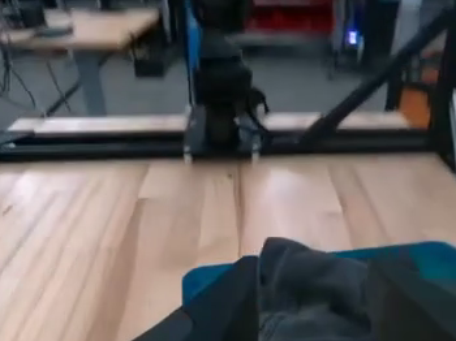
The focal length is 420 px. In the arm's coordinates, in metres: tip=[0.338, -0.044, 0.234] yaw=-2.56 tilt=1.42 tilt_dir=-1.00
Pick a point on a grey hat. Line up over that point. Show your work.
Grey hat: pixel (313, 332)
Going straight down, the gripper lands: below the image
Error right in the image ~ 0.020 m
Error up in the image ~ 0.135 m
Image right, in the arm's axes = (cos(yaw), sin(yaw)) = (cos(-2.56), sin(-2.56)) = (-0.836, -0.549)
Image up, in the arm's axes = (-sin(yaw), cos(yaw)) = (0.549, -0.836)
Move = error right * image right + error up * image up = 0.020 * (-0.836, -0.549) + 0.135 * (0.549, -0.836) = (0.057, -0.124) m
Target = tip + move = (0.338, -0.044) + (0.057, -0.124) = (0.395, -0.168) m
Length of the move = sqrt(0.057**2 + (-0.124)**2) = 0.136 m
Lined up before the move (within 0.02 m)? 0.136 >= 0.02, so no
